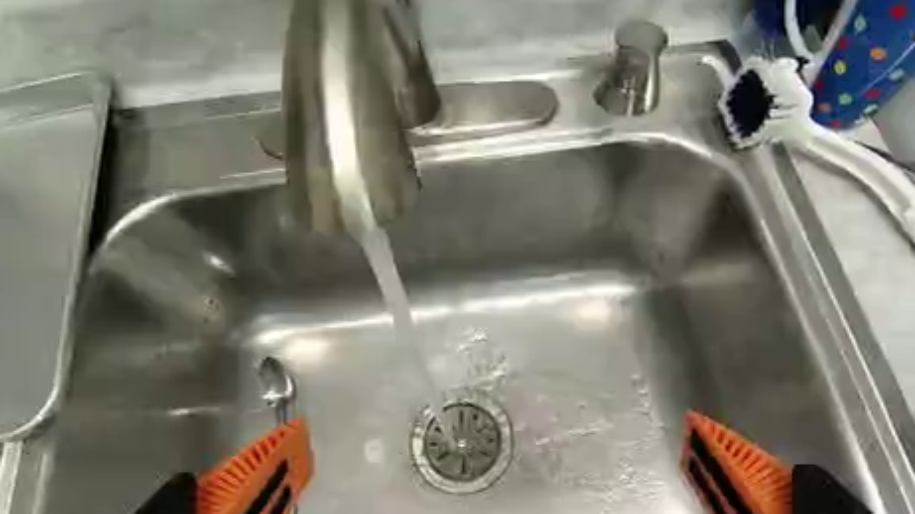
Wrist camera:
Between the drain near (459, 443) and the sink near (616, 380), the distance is nineteen centimetres.
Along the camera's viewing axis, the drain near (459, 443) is fifty-two centimetres out.
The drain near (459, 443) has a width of eleven centimetres.
